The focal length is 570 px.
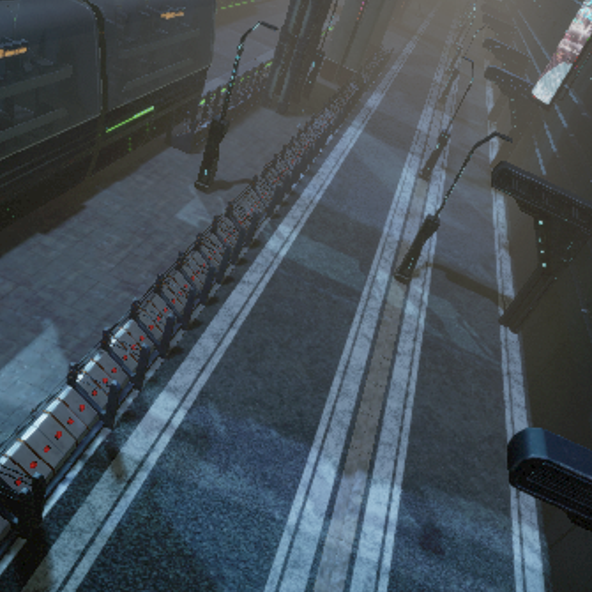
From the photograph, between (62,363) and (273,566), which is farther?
(62,363)

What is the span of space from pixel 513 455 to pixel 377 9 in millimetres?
32650

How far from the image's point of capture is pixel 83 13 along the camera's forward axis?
15499 millimetres

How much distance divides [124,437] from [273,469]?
3.07 metres

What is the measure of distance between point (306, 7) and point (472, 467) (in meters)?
23.8

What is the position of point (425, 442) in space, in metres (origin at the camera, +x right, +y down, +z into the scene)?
(3.24, 3.73, 13.78)

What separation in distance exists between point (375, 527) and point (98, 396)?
620 cm

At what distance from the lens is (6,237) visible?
1619 centimetres

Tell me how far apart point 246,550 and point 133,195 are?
12.2 m

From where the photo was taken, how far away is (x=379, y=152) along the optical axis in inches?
1171

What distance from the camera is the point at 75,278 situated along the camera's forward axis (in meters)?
14.4

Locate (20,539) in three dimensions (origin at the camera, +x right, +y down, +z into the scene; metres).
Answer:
(-4.40, 3.94, 8.92)

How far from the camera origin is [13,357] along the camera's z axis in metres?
11.8

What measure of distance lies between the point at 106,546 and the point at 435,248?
1744cm

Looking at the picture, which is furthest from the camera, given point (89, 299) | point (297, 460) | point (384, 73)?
point (384, 73)

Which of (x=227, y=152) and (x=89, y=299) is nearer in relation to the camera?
(x=89, y=299)

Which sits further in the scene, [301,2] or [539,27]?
[539,27]

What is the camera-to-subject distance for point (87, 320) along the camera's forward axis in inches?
526

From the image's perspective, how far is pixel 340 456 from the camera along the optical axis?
41.2 ft

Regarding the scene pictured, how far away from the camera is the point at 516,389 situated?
55.7 ft

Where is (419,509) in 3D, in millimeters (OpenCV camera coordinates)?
(2741, 4771, 12023)

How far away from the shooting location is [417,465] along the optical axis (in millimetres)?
13069

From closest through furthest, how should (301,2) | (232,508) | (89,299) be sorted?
1. (232,508)
2. (89,299)
3. (301,2)
